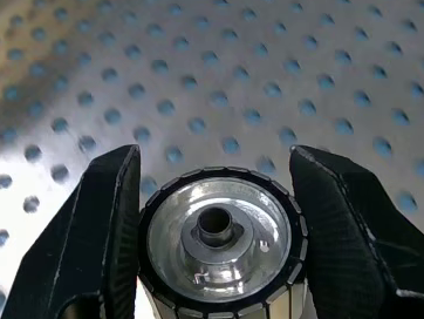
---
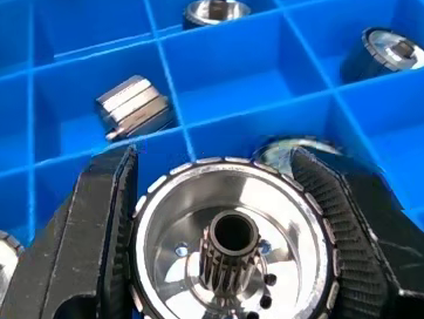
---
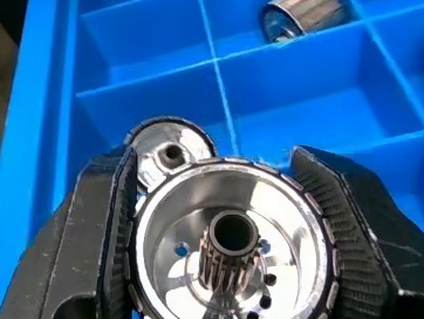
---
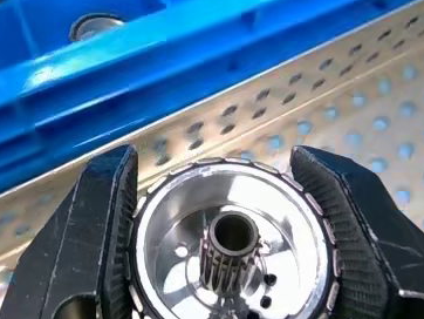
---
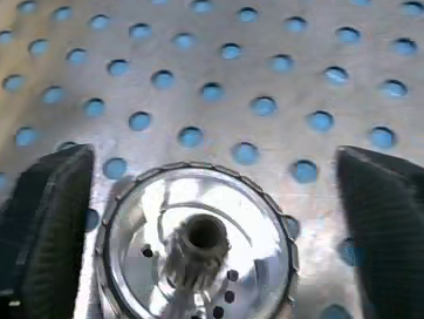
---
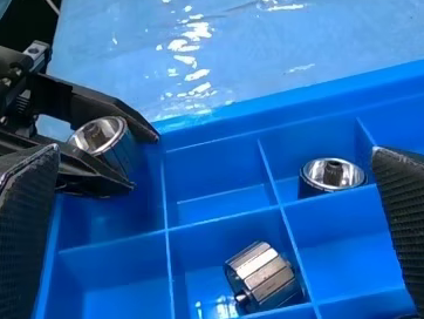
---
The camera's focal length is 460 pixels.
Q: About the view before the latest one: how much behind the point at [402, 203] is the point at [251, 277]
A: 2.5cm
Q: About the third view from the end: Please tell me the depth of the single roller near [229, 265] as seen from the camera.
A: 7.5cm
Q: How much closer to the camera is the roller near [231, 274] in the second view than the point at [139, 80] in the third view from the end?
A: 8.3cm
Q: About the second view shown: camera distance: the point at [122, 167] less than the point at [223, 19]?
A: Yes
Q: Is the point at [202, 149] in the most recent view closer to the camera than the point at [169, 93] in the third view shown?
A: No
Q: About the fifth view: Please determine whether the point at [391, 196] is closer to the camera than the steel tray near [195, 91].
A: Yes
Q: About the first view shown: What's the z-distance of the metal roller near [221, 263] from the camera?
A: 8.6cm
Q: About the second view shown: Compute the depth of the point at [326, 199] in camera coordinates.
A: 8.8cm
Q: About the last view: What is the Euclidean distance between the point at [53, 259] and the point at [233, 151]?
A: 10.7cm
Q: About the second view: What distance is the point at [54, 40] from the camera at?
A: 21.9cm
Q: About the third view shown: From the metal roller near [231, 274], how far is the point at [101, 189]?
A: 2.5cm
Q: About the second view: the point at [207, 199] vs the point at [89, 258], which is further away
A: The point at [207, 199]
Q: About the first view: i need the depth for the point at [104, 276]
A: 6.2cm
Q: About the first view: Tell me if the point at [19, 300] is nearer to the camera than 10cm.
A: Yes
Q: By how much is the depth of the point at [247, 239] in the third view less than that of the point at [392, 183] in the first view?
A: 9.2cm
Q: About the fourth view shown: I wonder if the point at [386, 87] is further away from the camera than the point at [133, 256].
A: Yes
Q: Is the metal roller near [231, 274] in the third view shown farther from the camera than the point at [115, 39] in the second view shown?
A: No
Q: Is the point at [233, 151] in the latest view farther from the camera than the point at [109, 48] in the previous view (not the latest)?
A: Yes
